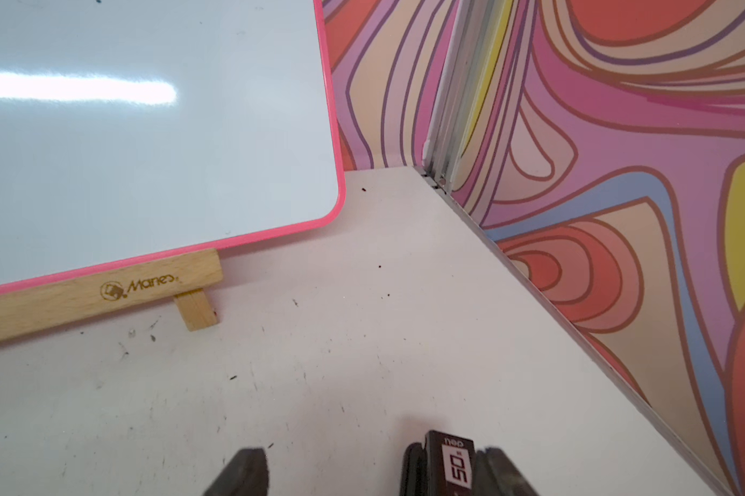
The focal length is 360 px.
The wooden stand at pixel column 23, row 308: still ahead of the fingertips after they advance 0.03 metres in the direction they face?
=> Yes
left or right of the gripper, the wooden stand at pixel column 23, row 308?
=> Left
